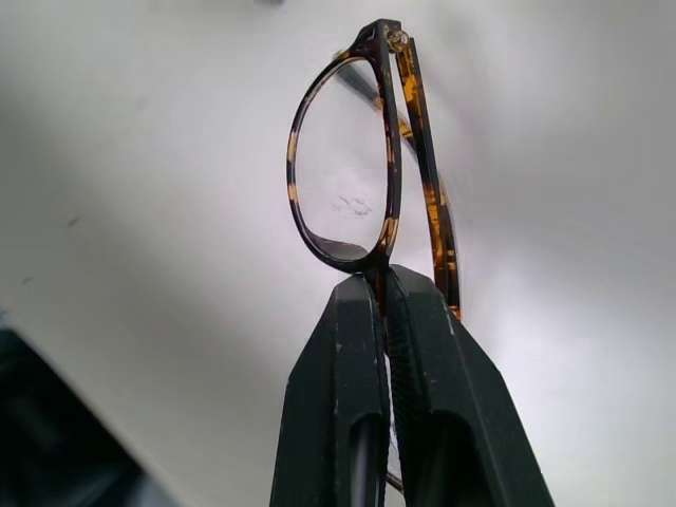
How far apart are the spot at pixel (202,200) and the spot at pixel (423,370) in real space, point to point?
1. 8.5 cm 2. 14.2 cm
2
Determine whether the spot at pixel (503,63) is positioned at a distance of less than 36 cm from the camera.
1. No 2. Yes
2
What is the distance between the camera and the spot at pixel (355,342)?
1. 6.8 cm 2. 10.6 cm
1
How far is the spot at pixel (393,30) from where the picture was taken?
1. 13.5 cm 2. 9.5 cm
1
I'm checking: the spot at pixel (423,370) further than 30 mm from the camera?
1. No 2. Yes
2
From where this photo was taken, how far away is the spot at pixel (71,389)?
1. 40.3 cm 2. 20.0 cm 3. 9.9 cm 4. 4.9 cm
2
